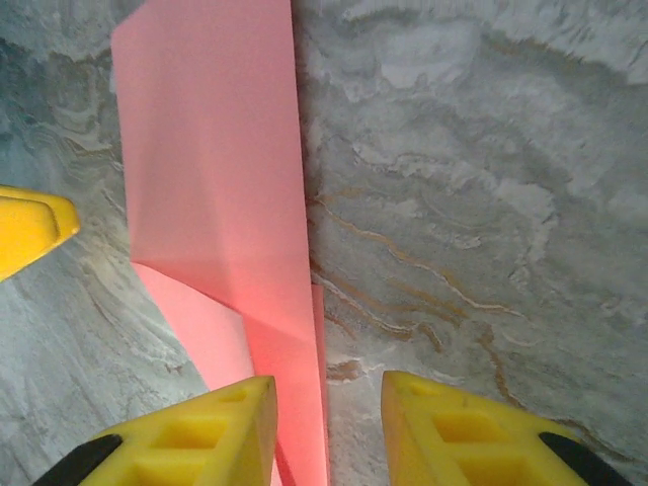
From the camera's viewpoint, is the surface at <218, 322> closer in than the surface at <346, 119>? No.
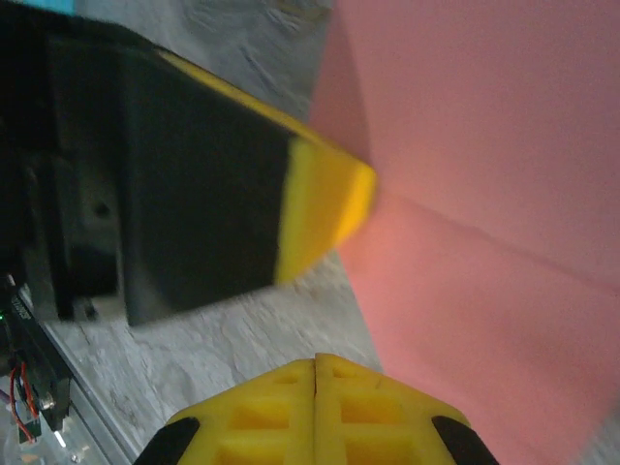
From the camera's viewpoint, is the surface at <98, 50> closer in than the surface at <411, 16>? Yes.
